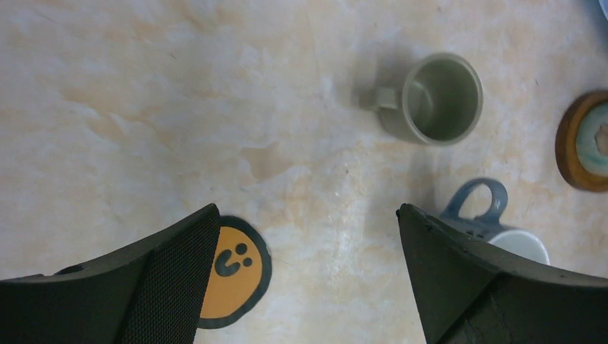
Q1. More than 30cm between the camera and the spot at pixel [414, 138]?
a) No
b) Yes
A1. a

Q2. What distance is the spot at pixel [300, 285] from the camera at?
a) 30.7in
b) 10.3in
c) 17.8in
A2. b

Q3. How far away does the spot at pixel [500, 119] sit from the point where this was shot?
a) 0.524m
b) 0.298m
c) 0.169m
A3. b

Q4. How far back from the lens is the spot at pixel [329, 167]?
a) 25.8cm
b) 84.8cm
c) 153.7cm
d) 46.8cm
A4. a

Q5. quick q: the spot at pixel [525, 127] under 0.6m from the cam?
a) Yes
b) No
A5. a

